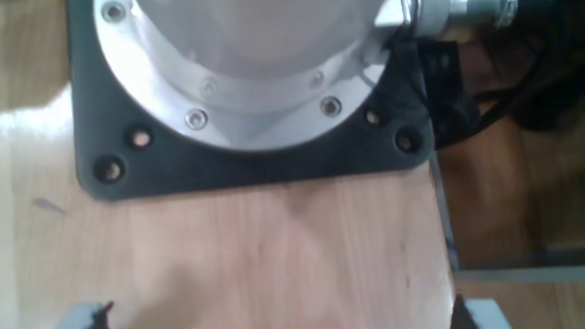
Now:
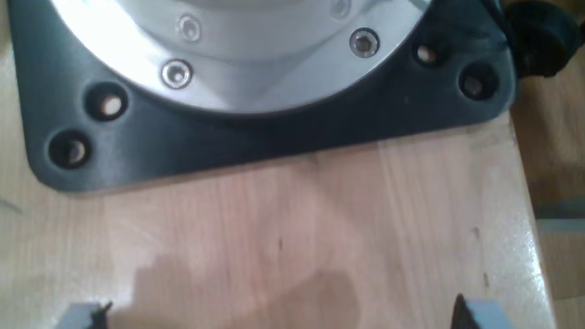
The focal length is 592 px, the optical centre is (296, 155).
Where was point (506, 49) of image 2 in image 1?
[428, 119]
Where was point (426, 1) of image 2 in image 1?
[374, 81]
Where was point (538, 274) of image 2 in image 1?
[446, 281]
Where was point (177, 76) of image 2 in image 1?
[195, 121]
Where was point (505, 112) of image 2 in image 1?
[426, 162]
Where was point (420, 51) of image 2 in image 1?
[369, 115]
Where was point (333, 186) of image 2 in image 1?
[301, 208]
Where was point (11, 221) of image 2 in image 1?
[56, 220]
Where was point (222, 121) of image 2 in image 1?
[226, 153]
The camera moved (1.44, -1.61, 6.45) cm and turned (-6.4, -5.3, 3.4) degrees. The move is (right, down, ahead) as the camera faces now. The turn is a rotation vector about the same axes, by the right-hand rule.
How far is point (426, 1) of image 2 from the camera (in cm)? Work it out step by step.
Match in image 1: (374, 81)
Lens distortion: small
Without the rotation = (374, 81) rotated by (6.4, 5.3, -3.4) degrees = (426, 4)
Disparity in y = 4 − 1 = 3 px, too small to triangulate
Depth by eye ≈ 16.6 cm
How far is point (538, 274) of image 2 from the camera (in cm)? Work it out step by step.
Match in image 1: (446, 281)
Lens distortion: small
Without the rotation = (446, 281) rotated by (6.4, 5.3, -3.4) degrees = (508, 205)
Disparity in y = 205 − 274 = -69 px
Pixels from centre = 205 − 155 = 50 px
Depth = (focal length × move down − pixels from centre × move ahead) / disparity = (592 × (-1.61) − 50 × 6.45) / (-69) = (-953.12 − 322.5) / (-69) = -1275.62 / (-69) = 18.5 cm
